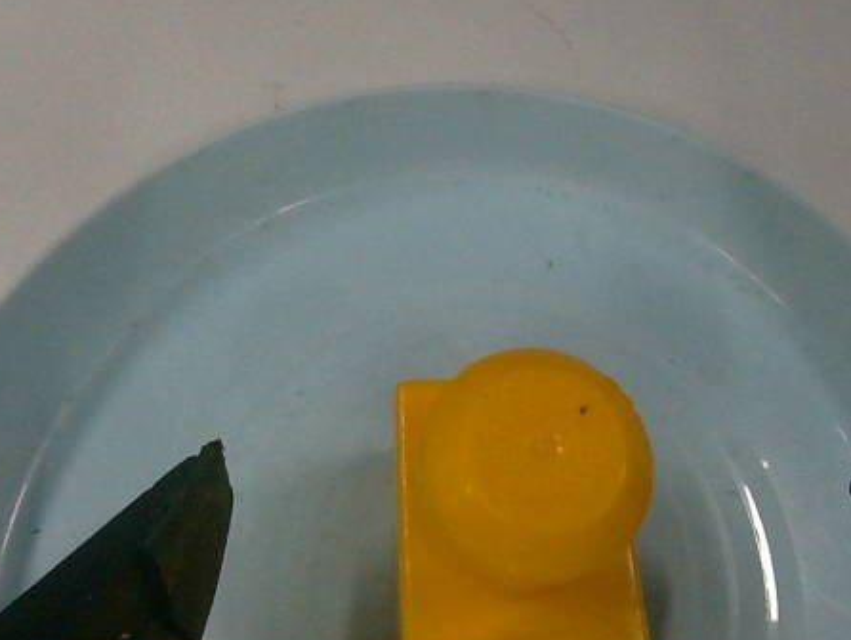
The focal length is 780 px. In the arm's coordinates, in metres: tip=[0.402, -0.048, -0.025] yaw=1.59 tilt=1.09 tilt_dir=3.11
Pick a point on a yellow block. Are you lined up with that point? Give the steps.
Yellow block: at (525, 598)
Going straight down, the gripper lands at: (539, 489)
Gap right in the picture ≈ -0.003 m
Gap up in the picture ≈ -0.015 m
Picture right, in the arm's axes = (cos(yaw), sin(yaw)) = (cos(1.59), sin(1.59)) = (-0.019, 1.000)
Picture up, in the arm's axes = (-sin(yaw), cos(yaw)) = (-1.000, -0.019)
Move = gap right × picture right + gap up × picture up = -0.003 × (-0.019, 1.000) + (-0.015) × (-1.000, -0.019) = (0.015, -0.003) m
Target = tip + move = (0.402, -0.048) + (0.015, -0.003) = (0.417, -0.051) m
Length of the move = √(0.015² + (-0.003)²) = 0.015 m
Lined up (within 0.02 m)? 0.015 < 0.02, so yes
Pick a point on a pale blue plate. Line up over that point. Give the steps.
Pale blue plate: at (420, 216)
Going straight down, the gripper lands at: (539, 489)
Gap right in the picture ≈ -0.016 m
Gap up in the picture ≈ 0.067 m
Picture right, in the arm's axes = (cos(yaw), sin(yaw)) = (cos(1.59), sin(1.59)) = (-0.019, 1.000)
Picture up, in the arm's axes = (-sin(yaw), cos(yaw)) = (-1.000, -0.019)
Move = gap right × picture right + gap up × picture up = -0.016 × (-0.019, 1.000) + 0.067 × (-1.000, -0.019) = (-0.067, -0.017) m
Target = tip + move = (0.402, -0.048) + (-0.067, -0.017) = (0.335, -0.065) m
Length of the move = √((-0.067)² + (-0.017)²) = 0.069 m
Lined up already (within 0.02 m)? 0.069 ≥ 0.02, so no
